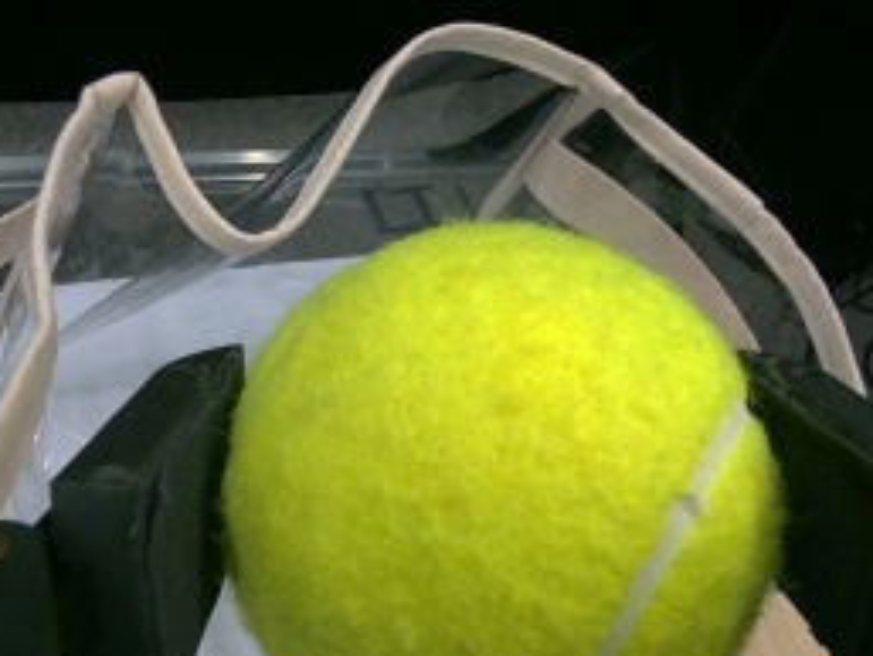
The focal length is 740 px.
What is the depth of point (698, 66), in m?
1.333
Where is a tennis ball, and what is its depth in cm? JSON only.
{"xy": [501, 477], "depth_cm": 6.7}
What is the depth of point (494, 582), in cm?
6.6
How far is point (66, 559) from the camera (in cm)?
6.7
